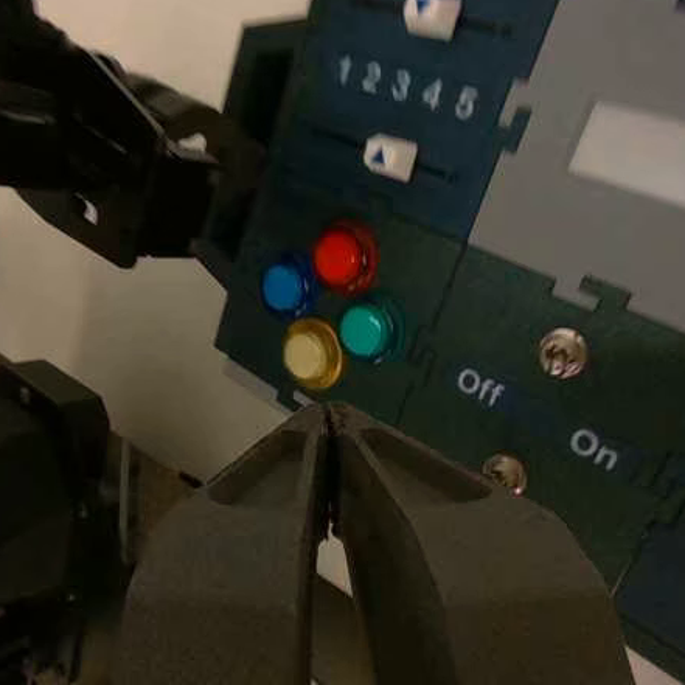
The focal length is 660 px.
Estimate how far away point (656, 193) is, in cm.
22.3
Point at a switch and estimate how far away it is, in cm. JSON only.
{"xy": [432, 8], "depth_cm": 26.1}
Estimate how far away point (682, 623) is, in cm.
22.7
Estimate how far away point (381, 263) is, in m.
0.288
